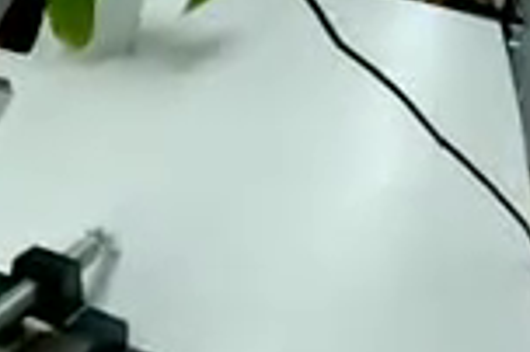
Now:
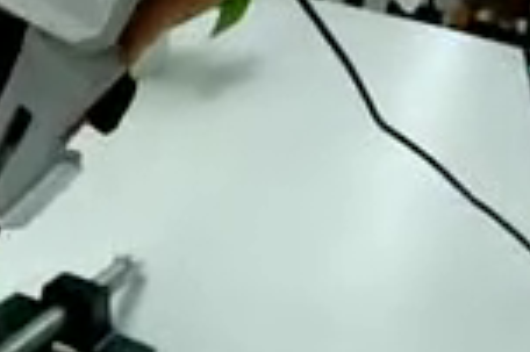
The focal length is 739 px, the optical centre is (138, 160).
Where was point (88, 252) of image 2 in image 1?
[60, 226]
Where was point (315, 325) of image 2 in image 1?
[291, 296]
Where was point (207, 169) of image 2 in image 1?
[181, 142]
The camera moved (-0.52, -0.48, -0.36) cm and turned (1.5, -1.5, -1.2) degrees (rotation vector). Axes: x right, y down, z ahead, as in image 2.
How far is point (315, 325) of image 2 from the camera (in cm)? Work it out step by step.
In image 1: (291, 296)
Lens distortion: too large to triangulate
Estimated depth: about 41.9 cm
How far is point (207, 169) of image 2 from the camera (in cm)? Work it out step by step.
In image 1: (181, 142)
Lens distortion: small
Without the rotation = (181, 142) rotated by (-1.5, 1.5, 1.2) degrees = (201, 162)
Parallax in y = 162 - 169 = -7 px, too small to triangulate
Estimated depth: about 64.6 cm
